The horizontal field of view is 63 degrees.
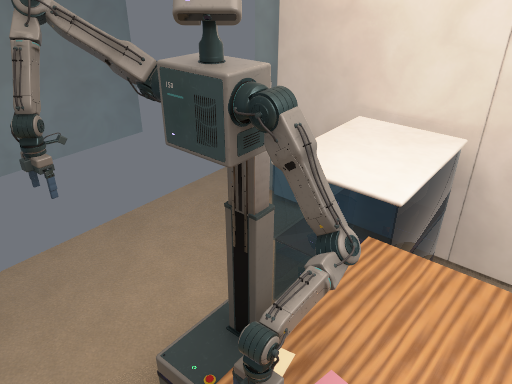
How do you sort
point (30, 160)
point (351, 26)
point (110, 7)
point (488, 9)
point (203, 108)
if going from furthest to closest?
1. point (110, 7)
2. point (351, 26)
3. point (488, 9)
4. point (30, 160)
5. point (203, 108)

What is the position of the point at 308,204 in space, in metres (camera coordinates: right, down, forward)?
(0.138, 0.033, 1.087)

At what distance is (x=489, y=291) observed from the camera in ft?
4.58

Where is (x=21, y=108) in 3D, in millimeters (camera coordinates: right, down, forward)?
(-674, -240, 1189)

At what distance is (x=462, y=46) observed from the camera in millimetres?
2215

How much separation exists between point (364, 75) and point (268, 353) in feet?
7.17

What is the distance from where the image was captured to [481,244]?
253.9 centimetres

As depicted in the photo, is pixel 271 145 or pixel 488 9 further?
pixel 488 9

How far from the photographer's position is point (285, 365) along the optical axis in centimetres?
112.5

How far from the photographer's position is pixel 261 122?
1045mm

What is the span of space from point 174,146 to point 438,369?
998 millimetres

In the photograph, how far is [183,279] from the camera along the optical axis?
2582 mm

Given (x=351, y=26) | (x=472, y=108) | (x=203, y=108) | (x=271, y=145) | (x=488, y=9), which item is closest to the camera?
(x=271, y=145)

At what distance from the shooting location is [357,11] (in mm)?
2507

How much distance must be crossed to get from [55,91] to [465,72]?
11.683 feet

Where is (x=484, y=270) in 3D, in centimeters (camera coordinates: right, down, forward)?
(142.9, 49.1, 258.6)

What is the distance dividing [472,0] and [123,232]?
261.1cm

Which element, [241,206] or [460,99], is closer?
[241,206]

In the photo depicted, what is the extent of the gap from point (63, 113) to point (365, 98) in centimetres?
301.3

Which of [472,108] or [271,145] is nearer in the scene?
[271,145]

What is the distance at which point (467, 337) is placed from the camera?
1.22 metres

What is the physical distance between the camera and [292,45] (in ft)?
9.46

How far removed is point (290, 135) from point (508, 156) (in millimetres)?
1789
